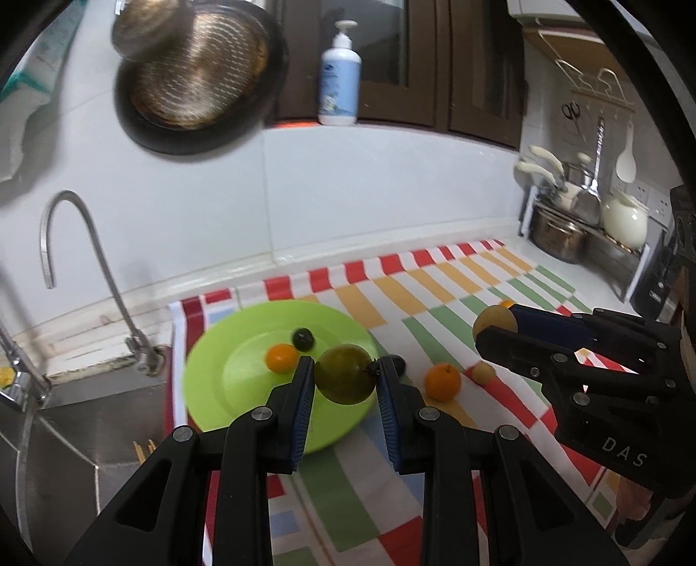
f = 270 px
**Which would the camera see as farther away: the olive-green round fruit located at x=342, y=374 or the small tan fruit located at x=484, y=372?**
the small tan fruit

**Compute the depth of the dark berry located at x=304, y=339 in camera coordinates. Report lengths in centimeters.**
around 29.8 cm

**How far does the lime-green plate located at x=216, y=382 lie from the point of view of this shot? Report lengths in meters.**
around 0.258 m

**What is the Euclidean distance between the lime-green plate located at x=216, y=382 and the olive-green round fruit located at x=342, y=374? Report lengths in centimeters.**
around 21.6 cm

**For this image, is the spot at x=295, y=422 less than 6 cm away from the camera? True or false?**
false

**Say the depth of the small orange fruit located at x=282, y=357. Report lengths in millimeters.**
around 271 mm

